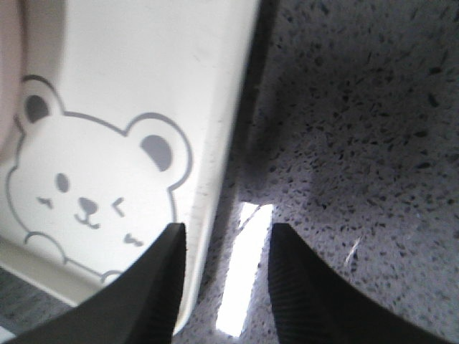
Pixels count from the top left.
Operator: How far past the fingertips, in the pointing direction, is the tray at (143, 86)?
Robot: Around 0.049 metres.
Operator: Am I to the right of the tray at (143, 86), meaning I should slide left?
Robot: Yes.
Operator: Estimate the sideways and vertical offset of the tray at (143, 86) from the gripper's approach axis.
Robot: 0.035 metres to the left / 0.047 metres up.
